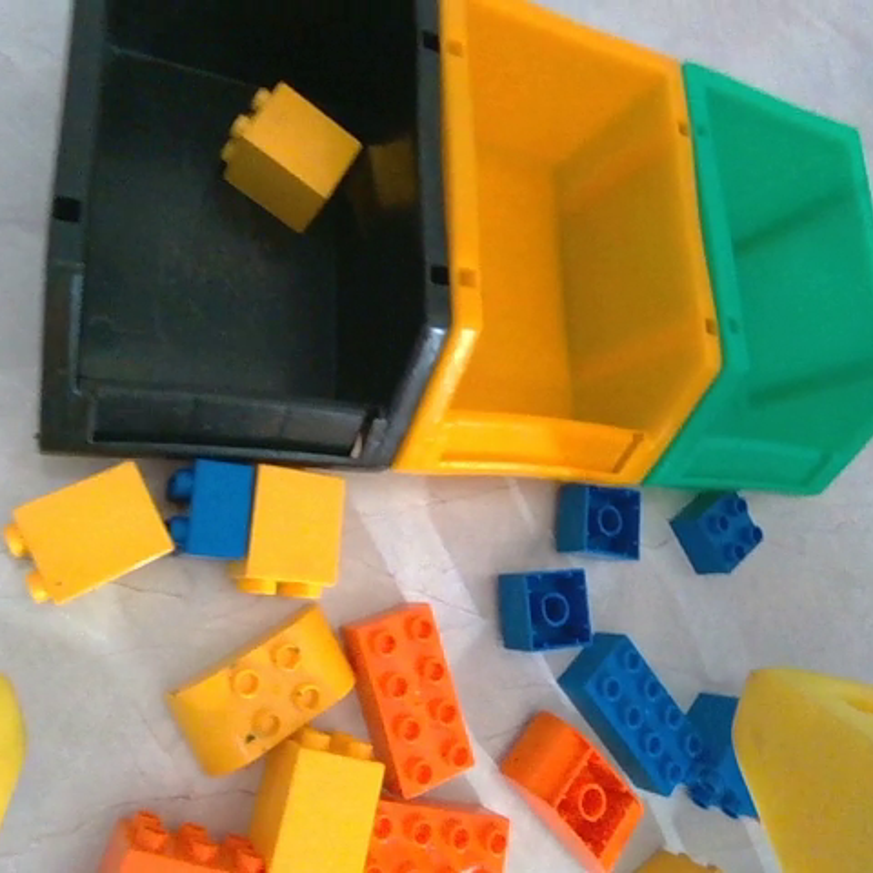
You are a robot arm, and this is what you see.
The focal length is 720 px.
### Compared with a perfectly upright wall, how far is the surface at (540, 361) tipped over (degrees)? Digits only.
90

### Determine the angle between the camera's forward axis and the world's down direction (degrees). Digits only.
32

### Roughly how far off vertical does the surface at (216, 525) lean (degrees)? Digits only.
88

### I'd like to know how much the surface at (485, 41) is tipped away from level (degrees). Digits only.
87

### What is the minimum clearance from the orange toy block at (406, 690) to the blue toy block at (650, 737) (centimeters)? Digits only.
5.7

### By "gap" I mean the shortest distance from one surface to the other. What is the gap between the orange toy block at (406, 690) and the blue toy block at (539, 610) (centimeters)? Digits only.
3.4

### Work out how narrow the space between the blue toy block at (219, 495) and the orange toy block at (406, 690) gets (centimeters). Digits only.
5.0

